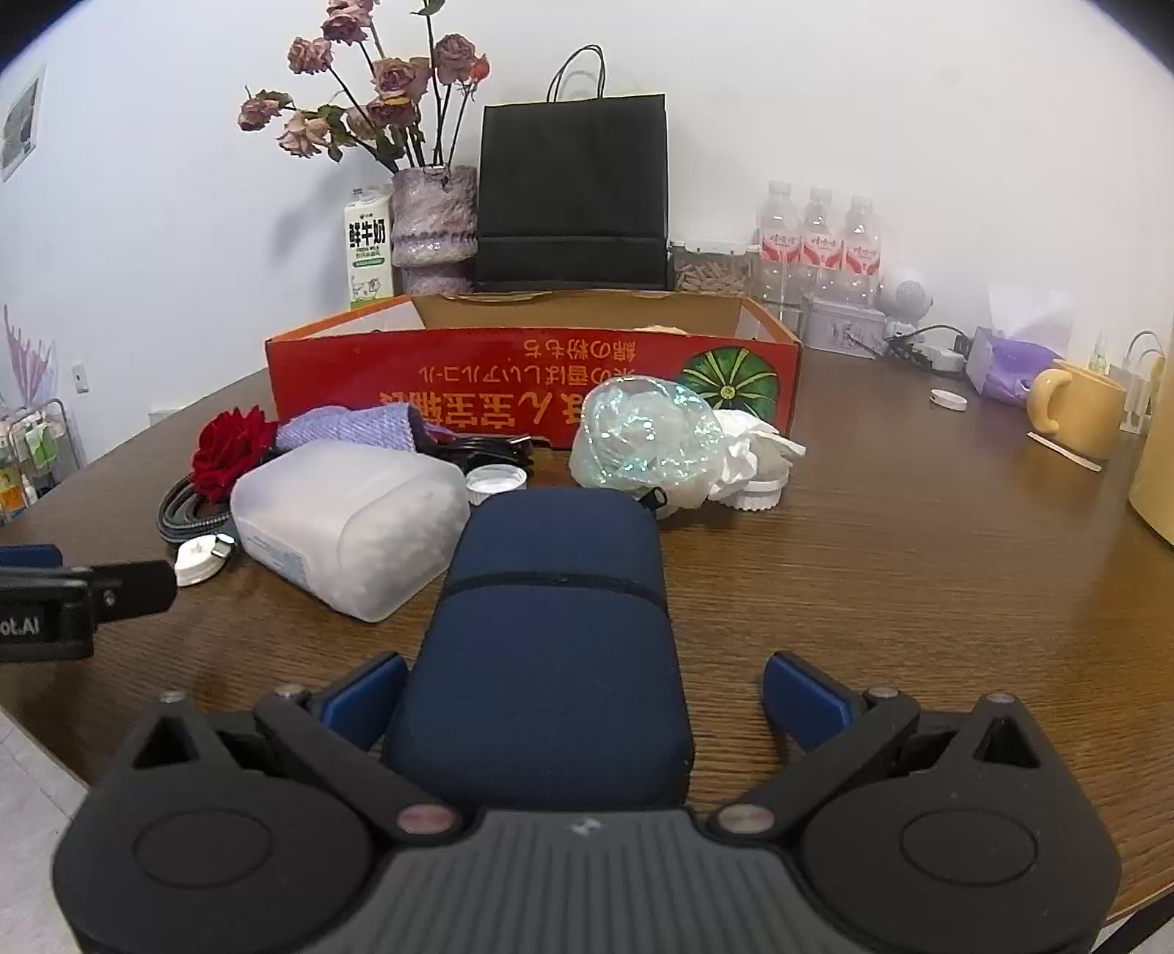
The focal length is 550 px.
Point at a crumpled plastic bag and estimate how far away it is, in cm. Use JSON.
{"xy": [646, 434], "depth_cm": 21.3}
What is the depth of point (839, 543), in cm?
22.9
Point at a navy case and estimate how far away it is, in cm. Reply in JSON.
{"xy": [547, 646], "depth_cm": 12.3}
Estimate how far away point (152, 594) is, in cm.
14.0
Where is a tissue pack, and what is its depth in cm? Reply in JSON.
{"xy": [1010, 360], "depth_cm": 47.9}
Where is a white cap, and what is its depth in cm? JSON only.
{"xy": [947, 398], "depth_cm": 44.4}
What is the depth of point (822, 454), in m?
0.319
